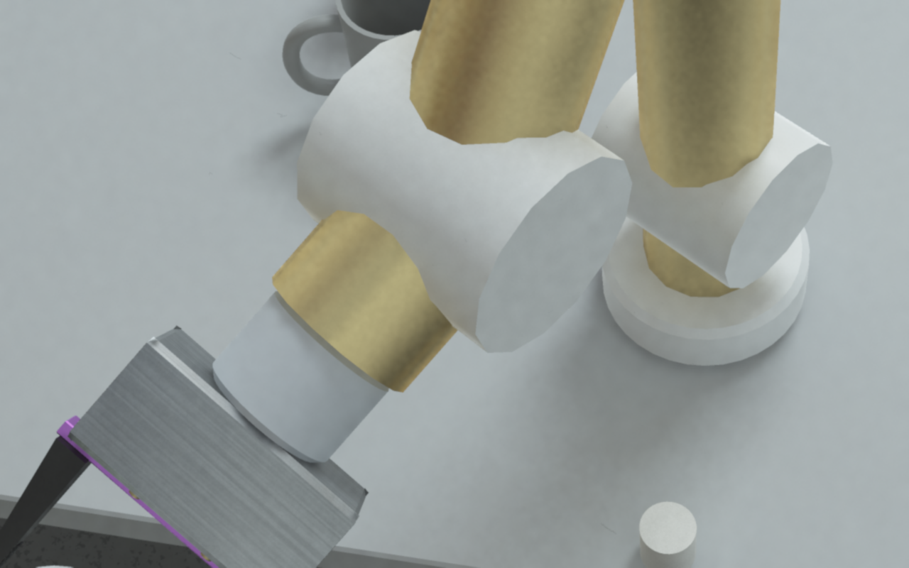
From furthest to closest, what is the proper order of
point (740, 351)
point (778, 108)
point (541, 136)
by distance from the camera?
point (778, 108)
point (740, 351)
point (541, 136)

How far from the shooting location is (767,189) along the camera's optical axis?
0.834 meters

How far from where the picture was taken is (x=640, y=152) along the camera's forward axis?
33.94 inches

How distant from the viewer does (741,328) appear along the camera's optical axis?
920mm

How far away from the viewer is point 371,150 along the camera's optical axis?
0.628 m

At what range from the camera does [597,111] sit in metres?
1.044

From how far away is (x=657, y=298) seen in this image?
3.060 ft

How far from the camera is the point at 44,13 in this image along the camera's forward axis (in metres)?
1.129

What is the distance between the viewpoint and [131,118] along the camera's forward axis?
1.076m

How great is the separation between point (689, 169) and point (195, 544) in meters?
0.315

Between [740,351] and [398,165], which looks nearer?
[398,165]

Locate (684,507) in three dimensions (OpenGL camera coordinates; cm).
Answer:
(11.1, -10.8, -87.6)

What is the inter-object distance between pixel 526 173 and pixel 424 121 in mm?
42

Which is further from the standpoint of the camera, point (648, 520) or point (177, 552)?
point (177, 552)

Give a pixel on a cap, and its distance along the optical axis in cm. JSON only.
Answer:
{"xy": [667, 536], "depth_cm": 86.9}

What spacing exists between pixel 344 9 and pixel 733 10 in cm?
31.7

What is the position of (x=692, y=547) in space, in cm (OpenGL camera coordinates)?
(11.5, -12.7, -87.2)

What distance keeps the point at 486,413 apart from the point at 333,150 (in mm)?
336
